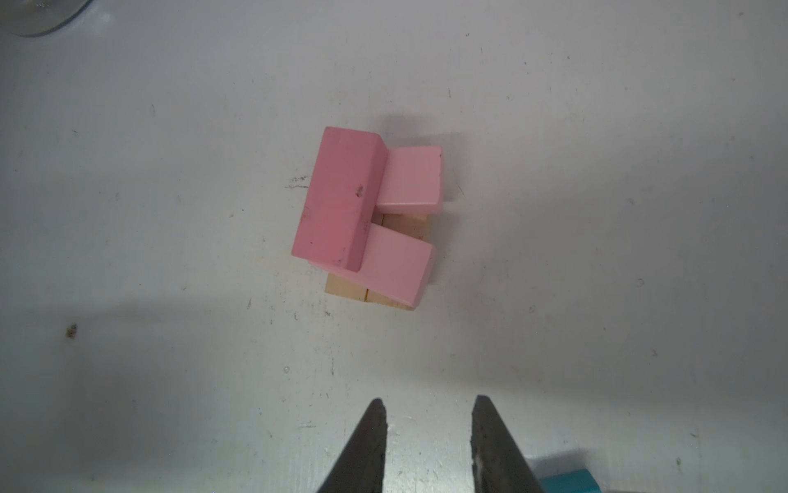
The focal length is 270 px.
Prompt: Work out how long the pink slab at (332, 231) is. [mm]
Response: 63 mm

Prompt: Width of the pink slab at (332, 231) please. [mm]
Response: 33 mm

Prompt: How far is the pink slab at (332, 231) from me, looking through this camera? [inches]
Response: 5.1 in

